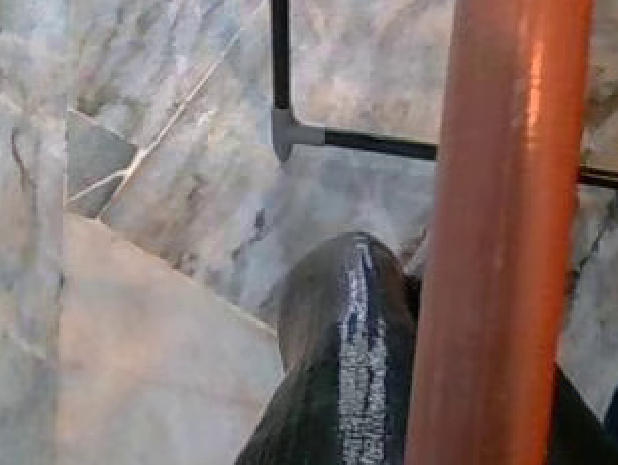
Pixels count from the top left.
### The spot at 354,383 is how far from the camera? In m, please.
0.067 metres

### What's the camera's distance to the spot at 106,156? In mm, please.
876 millimetres

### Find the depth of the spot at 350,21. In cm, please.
91.1 centimetres

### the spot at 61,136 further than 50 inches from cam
No

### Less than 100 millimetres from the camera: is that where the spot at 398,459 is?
Yes

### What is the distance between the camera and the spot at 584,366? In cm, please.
75.8 centimetres

